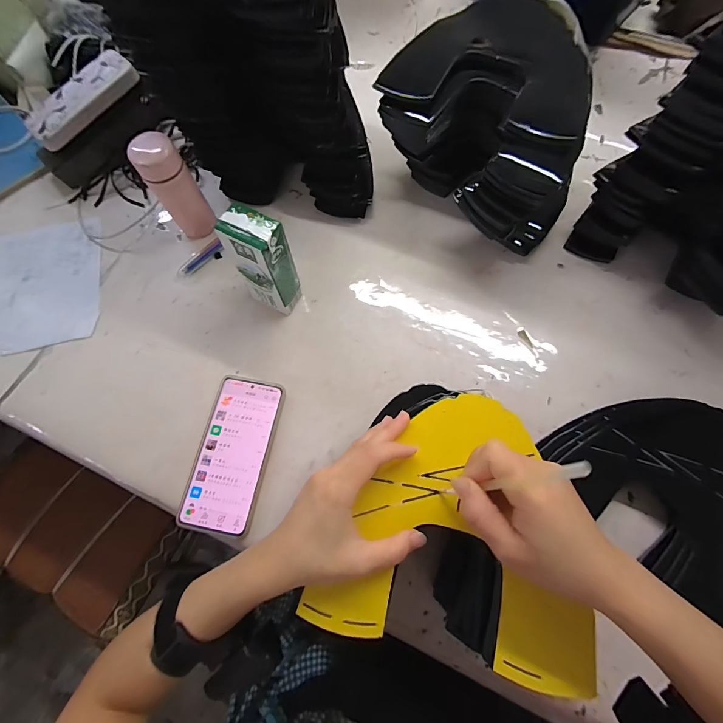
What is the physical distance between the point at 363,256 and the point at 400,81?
0.186 m

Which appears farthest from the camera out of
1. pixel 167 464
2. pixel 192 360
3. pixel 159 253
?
pixel 159 253

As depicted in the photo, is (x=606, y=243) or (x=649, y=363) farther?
(x=606, y=243)

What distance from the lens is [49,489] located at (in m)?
0.585

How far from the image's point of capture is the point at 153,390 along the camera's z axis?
1.357ft

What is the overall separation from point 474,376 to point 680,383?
0.227 meters

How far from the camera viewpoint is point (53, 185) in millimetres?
512

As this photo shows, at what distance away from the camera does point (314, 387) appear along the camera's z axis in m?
0.410

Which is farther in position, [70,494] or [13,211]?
[70,494]

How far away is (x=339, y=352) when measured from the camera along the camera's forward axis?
0.426 meters

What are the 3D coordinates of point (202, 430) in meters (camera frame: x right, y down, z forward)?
(-0.179, 0.077, 0.391)

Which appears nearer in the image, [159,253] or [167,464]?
[167,464]

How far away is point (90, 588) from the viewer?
1.802 ft

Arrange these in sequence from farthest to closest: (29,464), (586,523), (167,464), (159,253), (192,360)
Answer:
(29,464), (159,253), (192,360), (167,464), (586,523)

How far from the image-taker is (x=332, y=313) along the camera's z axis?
441 millimetres

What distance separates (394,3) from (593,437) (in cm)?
64.8

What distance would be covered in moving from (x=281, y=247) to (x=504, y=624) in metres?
0.365

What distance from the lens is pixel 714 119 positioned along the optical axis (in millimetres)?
296

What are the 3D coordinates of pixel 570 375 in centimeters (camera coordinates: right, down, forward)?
(24.2, 1.7, 40.4)

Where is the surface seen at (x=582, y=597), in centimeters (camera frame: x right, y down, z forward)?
(12.5, 13.3, 19.6)

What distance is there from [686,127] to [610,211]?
0.100 m

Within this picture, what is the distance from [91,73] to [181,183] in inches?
9.21

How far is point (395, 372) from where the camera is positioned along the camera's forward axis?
0.416 metres
